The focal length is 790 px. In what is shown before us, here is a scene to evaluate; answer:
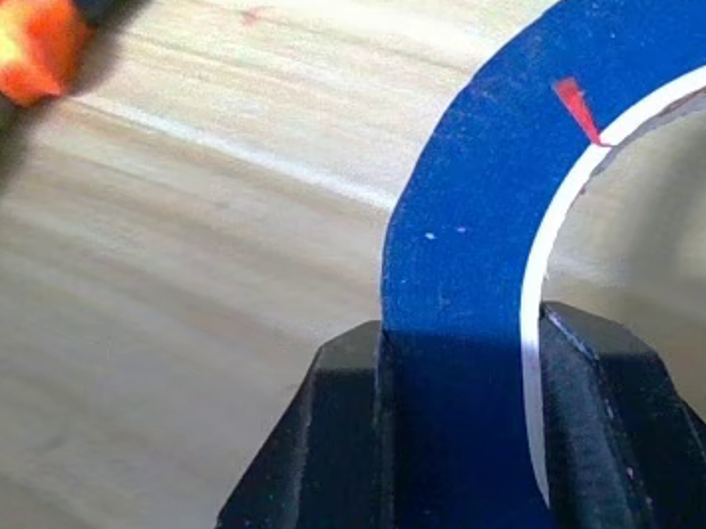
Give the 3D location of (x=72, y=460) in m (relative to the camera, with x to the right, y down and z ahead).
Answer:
(-0.053, 0.037, 0.151)

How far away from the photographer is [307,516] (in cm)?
6.4

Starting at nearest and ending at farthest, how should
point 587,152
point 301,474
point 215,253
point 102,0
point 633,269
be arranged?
1. point 301,474
2. point 587,152
3. point 633,269
4. point 215,253
5. point 102,0

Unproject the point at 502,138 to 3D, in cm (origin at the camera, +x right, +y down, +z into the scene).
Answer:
(1.9, -1.6, 10.1)

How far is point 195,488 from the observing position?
14.3 centimetres

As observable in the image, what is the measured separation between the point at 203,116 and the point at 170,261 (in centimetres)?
3.5

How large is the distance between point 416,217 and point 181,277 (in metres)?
0.07

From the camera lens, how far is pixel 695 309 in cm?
12.9

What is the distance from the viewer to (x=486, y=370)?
94 millimetres

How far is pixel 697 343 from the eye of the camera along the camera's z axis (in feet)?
0.42

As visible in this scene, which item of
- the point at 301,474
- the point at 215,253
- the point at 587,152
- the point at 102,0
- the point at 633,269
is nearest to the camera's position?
the point at 301,474

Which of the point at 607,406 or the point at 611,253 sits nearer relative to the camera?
the point at 607,406

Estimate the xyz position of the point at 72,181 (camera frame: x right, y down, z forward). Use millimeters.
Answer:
(-62, -18, 177)

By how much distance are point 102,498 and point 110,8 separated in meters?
0.12

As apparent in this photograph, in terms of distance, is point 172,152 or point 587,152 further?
point 172,152

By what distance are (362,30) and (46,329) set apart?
0.09m

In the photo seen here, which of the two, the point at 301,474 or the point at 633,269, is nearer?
the point at 301,474

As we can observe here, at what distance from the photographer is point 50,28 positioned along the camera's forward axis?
0.19 metres

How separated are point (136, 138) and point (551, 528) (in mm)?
128

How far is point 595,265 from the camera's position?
0.14 m

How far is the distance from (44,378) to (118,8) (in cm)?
9.2

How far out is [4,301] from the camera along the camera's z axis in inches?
6.66

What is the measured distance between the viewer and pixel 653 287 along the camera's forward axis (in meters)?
0.13
